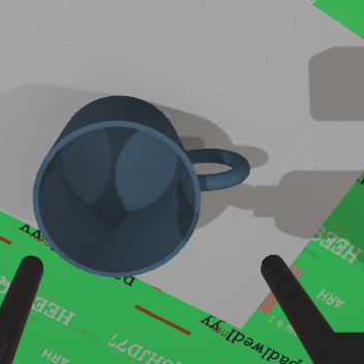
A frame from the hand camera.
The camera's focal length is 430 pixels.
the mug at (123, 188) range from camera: 32.5 cm
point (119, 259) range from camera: 26.2 cm
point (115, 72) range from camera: 30.0 cm
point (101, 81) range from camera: 30.1 cm
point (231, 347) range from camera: 39.1 cm
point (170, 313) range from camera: 37.2 cm
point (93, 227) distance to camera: 29.3 cm
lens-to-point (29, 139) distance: 30.8 cm
